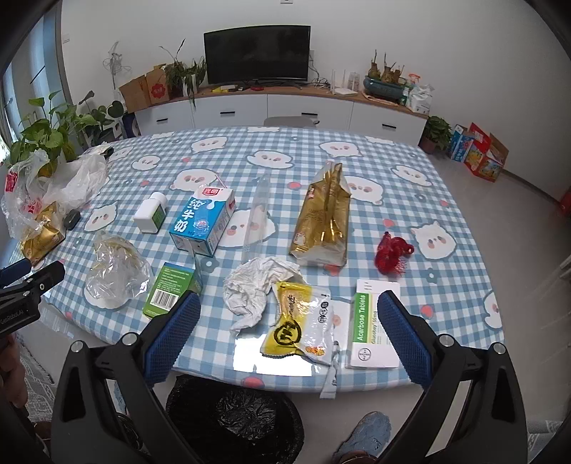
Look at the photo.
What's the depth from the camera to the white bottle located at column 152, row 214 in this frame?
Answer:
It's roughly 30.8 cm from the lens.
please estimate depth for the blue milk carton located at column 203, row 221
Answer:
Approximately 29.6 cm.
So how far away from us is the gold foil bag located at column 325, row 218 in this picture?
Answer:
Somewhere near 27.9 cm.
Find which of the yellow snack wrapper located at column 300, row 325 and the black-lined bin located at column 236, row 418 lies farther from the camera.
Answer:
The black-lined bin is further away.
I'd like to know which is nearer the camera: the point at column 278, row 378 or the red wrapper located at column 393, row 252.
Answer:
It's the point at column 278, row 378.
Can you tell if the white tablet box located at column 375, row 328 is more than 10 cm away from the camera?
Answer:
yep
